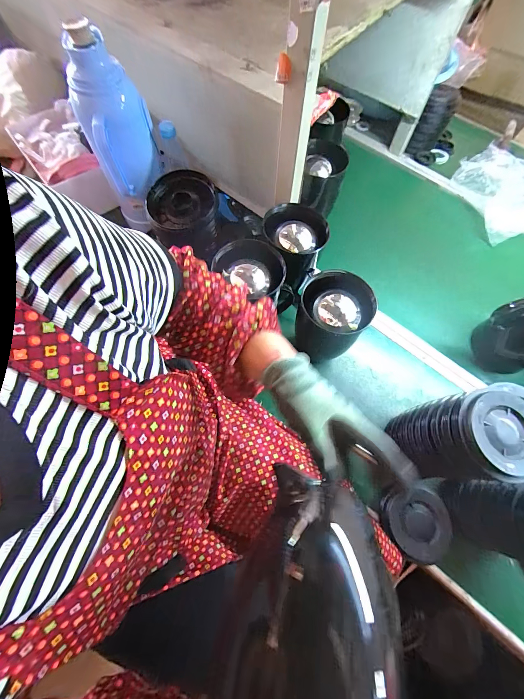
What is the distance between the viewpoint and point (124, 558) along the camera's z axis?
0.871 ft

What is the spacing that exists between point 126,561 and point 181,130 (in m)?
0.819

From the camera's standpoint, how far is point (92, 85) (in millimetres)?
524

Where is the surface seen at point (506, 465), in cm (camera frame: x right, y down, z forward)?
(31.1, 14.8, 38.3)

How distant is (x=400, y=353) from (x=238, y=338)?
1.683 ft

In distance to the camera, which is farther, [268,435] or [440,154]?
[440,154]

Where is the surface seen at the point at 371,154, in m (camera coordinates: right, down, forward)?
(0.346, -0.619, 0.953)

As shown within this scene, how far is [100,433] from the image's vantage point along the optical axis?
23.9cm

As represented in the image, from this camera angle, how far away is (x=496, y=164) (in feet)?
2.789

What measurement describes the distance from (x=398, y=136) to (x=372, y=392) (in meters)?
0.814

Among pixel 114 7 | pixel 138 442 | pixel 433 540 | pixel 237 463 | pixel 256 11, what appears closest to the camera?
pixel 138 442

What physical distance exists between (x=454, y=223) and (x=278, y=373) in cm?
85.4

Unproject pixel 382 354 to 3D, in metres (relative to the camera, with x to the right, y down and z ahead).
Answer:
(0.291, 0.013, 0.730)

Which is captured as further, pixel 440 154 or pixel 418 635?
pixel 440 154

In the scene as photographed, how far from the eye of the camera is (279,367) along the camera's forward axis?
1.051ft

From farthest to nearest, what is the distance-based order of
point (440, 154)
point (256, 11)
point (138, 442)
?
point (440, 154)
point (256, 11)
point (138, 442)

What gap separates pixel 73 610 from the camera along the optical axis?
23.4 centimetres

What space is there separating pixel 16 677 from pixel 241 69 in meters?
0.800

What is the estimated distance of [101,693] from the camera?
289 millimetres

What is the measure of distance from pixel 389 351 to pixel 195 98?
0.682m

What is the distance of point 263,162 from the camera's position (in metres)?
0.638

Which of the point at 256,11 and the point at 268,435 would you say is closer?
the point at 268,435

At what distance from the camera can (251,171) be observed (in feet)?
2.238
